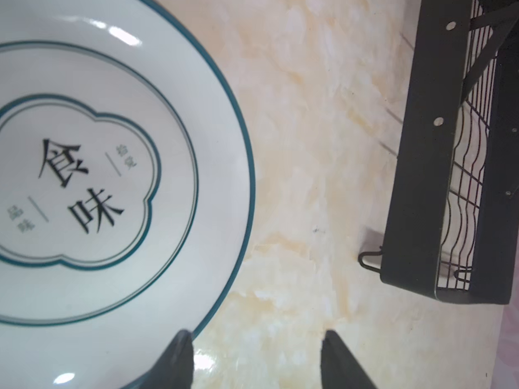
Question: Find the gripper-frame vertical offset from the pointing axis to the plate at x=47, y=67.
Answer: up: 0.076 meters

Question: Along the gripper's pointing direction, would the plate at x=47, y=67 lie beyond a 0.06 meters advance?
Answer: yep

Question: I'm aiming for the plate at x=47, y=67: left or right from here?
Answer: left

